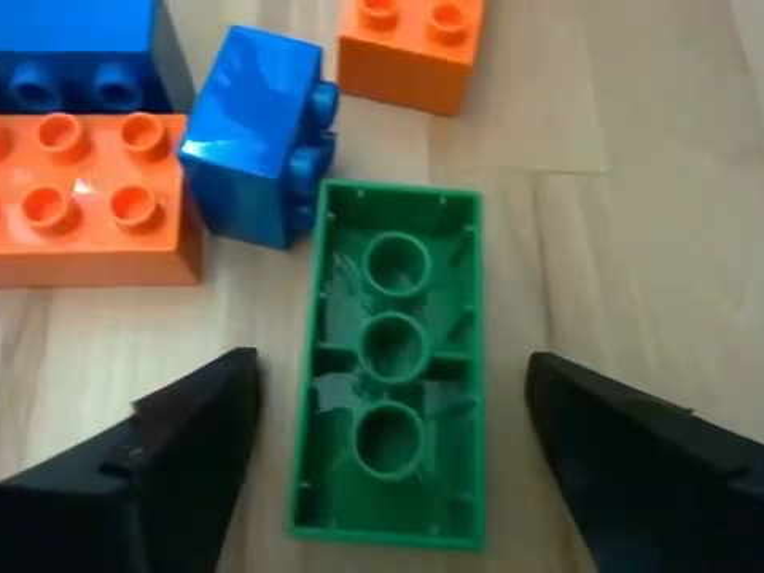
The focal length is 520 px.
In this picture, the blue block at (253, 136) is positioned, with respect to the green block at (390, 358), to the left.
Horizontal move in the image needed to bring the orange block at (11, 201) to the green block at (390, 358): right.
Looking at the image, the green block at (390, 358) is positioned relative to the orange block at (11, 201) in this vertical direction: down.
